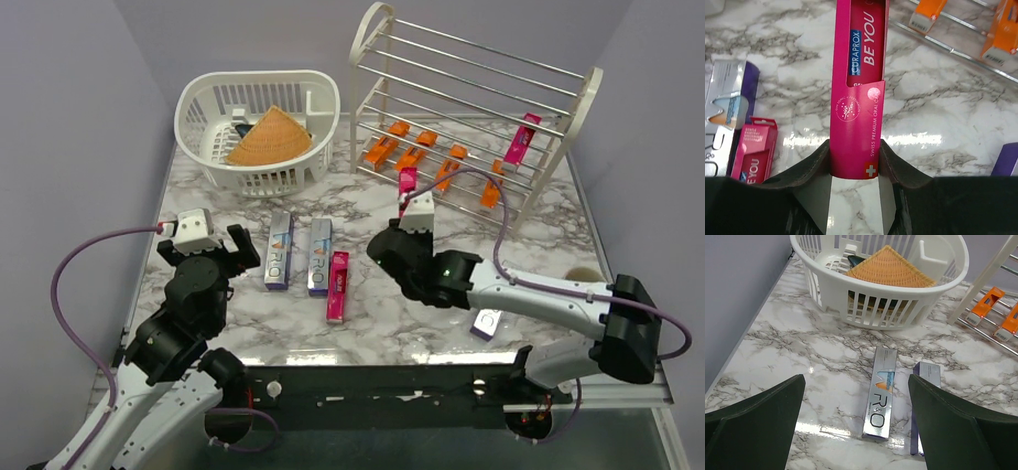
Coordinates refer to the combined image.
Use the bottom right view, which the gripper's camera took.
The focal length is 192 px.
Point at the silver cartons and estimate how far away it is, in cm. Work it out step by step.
Position in the image: (879, 391)
Edges: (875, 436), (887, 348)
Size in the image = sqrt((887 - 875)**2 + (436 - 348)**2) = 89 px
Physical size ~ 18.2 cm
Depth = focal length * physical size / size in the image = 192 * 18.2 / 89 = 39.3 cm
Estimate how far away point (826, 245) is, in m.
0.581
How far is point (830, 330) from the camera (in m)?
0.480
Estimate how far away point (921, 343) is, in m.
0.497
